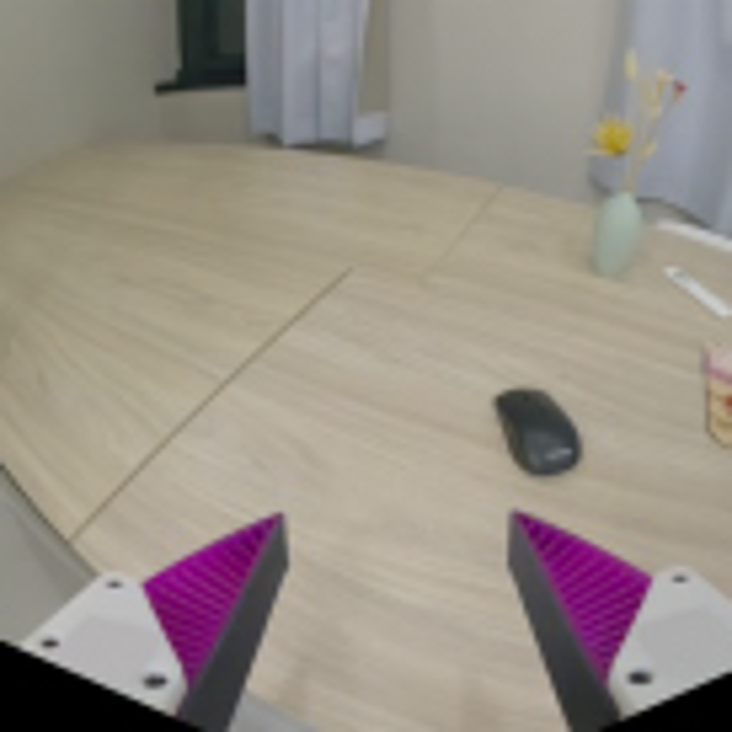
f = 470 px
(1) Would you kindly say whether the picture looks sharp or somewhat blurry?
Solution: Somewhat blurry
(2) Can you tell how far the dark grey mouse at (536, 430) is from the camera?
Solution: roughly 38.3 cm
(3) Please report the distance between the lens and the pale wooden table at (285, 339).
Solution: roughly 53.2 cm
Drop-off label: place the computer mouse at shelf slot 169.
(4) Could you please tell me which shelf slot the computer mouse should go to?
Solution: Slot 169
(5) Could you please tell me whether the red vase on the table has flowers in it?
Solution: It does, but the vase is pale green.
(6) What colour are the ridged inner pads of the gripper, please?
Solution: Magenta-purple
